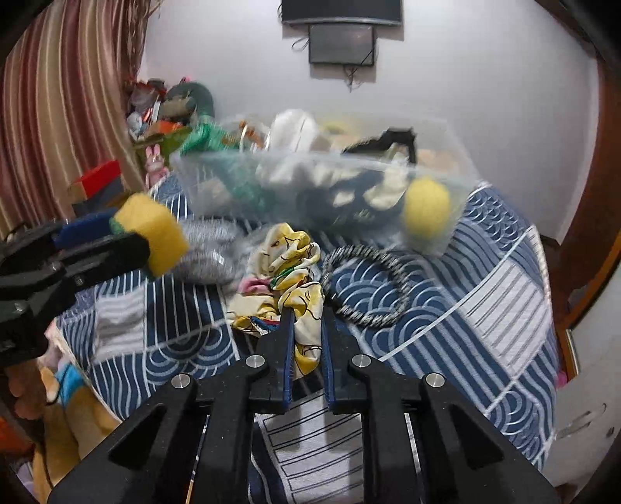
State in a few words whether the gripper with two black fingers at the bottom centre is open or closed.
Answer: Nearly closed, with fabric between the fingers
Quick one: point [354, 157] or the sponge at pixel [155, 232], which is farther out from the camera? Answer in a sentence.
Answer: Checking the sponge at pixel [155, 232] against point [354, 157], the farther from the camera turns out to be point [354, 157].
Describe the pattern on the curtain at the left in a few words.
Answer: Vertical stripes
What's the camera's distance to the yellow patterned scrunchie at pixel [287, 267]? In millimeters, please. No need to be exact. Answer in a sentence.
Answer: The depth of the yellow patterned scrunchie at pixel [287, 267] is 126 mm.
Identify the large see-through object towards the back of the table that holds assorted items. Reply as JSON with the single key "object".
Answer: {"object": "clear plastic bin"}
